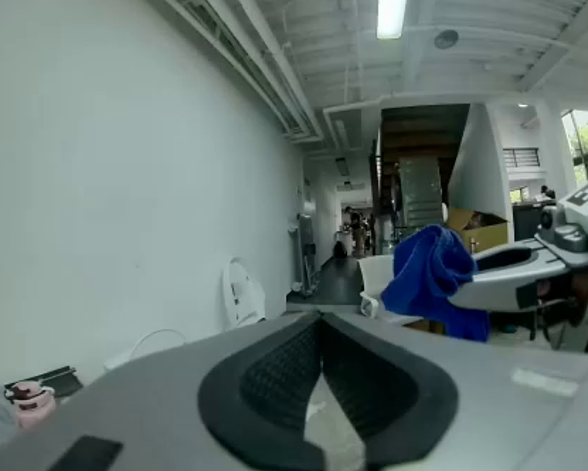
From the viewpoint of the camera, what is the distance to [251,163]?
2.067 metres

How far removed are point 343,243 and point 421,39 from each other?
3.864 m

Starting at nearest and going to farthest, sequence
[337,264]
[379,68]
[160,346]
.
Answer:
[160,346] < [379,68] < [337,264]

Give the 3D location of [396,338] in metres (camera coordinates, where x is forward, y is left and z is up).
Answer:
(0.074, -0.038, -0.040)

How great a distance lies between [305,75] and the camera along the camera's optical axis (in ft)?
6.736

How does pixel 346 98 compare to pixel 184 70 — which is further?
pixel 346 98

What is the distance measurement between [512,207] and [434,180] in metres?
1.037

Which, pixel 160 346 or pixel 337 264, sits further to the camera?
pixel 337 264

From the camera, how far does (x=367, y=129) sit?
3075 mm

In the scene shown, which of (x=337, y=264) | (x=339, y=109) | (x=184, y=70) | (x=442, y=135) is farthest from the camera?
(x=337, y=264)

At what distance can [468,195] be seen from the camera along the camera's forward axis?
2706 millimetres

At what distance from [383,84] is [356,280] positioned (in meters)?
2.981

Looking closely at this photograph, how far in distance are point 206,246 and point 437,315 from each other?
149.7 cm

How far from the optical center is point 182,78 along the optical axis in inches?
44.33

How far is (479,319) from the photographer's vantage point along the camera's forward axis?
129mm

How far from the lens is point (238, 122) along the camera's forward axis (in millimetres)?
1833

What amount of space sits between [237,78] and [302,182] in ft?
7.146

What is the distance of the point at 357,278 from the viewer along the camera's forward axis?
3598mm

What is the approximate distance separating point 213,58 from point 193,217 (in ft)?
4.349

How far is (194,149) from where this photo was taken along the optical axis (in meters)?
1.336

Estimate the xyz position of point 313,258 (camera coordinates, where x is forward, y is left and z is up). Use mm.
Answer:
(3270, -300, -361)

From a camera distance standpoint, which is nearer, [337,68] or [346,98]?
[337,68]

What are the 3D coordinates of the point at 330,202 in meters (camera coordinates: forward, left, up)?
(4.567, -0.802, 0.722)
